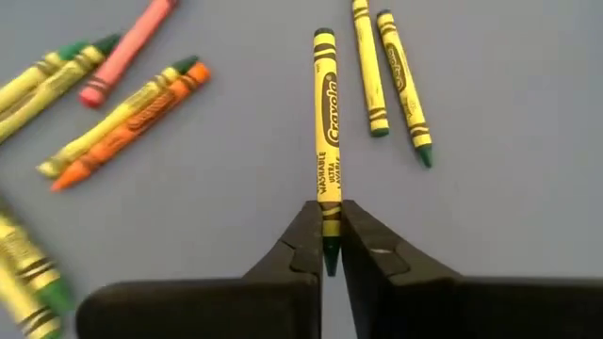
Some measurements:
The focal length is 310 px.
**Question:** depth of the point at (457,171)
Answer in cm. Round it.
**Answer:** approximately 16 cm

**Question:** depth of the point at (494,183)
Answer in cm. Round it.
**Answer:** approximately 16 cm

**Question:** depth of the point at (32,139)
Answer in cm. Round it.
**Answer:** approximately 15 cm

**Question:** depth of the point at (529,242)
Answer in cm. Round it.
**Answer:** approximately 16 cm

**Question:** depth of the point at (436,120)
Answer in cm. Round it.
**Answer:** approximately 17 cm

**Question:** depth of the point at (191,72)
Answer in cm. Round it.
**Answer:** approximately 16 cm

